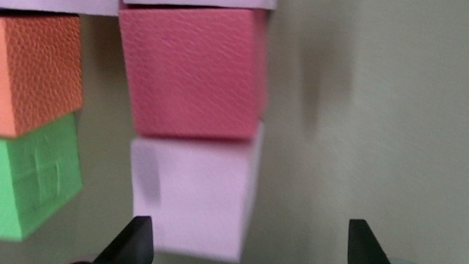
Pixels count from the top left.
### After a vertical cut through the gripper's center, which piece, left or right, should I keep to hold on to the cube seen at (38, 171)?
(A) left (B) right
A

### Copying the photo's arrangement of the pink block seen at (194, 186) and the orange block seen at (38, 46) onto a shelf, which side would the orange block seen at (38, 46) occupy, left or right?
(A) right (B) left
B

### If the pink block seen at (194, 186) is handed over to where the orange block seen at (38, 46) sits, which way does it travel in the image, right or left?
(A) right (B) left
B

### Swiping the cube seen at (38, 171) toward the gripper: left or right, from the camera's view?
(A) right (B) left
A

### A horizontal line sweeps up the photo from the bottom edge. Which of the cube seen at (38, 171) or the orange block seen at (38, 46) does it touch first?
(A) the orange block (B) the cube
B

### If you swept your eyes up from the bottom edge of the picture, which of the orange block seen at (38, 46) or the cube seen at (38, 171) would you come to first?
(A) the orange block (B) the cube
B

